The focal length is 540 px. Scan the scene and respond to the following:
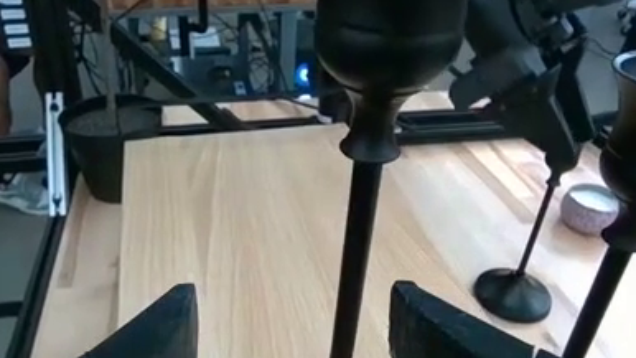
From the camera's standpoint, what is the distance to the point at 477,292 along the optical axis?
52.3 cm

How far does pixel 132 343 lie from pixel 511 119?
389mm

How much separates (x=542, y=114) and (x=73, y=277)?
43.0 centimetres

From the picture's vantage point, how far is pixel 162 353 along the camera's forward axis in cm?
7.3

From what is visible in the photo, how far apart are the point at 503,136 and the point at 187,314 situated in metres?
0.791

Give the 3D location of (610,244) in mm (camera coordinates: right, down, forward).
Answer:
(74, 17, 144)

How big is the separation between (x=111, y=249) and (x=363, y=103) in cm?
50.0

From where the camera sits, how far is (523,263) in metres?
0.505

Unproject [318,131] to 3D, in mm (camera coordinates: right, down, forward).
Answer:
(-1, -41, 479)

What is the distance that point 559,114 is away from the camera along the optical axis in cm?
40.8

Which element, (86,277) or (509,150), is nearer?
(86,277)

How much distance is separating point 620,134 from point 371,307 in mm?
389

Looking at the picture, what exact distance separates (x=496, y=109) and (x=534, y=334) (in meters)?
0.209

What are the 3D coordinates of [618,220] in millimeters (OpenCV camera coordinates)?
(75, 11, 143)

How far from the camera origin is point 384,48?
0.091m

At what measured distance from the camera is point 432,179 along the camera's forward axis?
0.709 meters

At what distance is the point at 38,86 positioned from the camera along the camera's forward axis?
2.059ft

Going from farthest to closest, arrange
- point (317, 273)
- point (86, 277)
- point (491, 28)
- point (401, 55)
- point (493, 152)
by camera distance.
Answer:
point (493, 152)
point (86, 277)
point (491, 28)
point (317, 273)
point (401, 55)

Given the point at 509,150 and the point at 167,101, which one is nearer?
the point at 167,101

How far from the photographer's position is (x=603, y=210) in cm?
61.1

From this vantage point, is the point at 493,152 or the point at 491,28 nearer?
the point at 491,28

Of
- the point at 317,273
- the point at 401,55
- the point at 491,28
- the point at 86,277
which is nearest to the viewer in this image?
the point at 401,55

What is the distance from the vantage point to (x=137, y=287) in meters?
0.291
